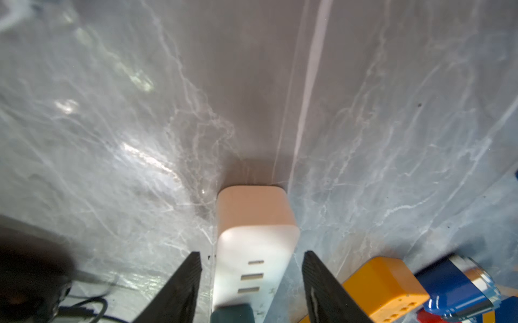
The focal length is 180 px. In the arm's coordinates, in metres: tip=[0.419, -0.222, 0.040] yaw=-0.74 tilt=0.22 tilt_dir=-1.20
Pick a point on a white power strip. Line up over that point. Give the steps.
White power strip: pixel (252, 243)
Spot straight below the gripper: (253, 261)
Error right in the image ≈ -0.001 m
Error up in the image ≈ 0.019 m
Image right, in the arm's axes = (cos(yaw), sin(yaw)) = (cos(-0.74), sin(-0.74)) = (0.738, -0.674)
Image up, in the arm's axes = (-sin(yaw), cos(yaw)) = (0.674, 0.738)
Move = error right × image right + error up × image up = -0.001 × (0.738, -0.674) + 0.019 × (0.674, 0.738) = (0.012, 0.015) m
Target = tip + move = (0.419, -0.222) + (0.012, 0.015) = (0.431, -0.207) m
Length of the move = √(0.012² + 0.015²) = 0.019 m
Lined up to begin with (within 0.02 m)? 0.019 < 0.02, so yes
